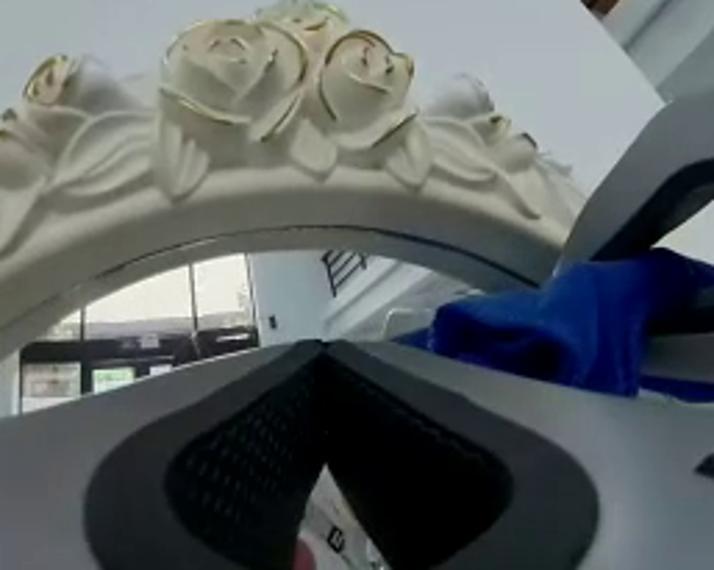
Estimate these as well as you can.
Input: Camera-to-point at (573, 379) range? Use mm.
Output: 116 mm
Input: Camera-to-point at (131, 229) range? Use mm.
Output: 124 mm
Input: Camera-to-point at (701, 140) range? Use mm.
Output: 106 mm
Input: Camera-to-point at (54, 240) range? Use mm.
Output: 108 mm
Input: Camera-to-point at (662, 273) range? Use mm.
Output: 141 mm
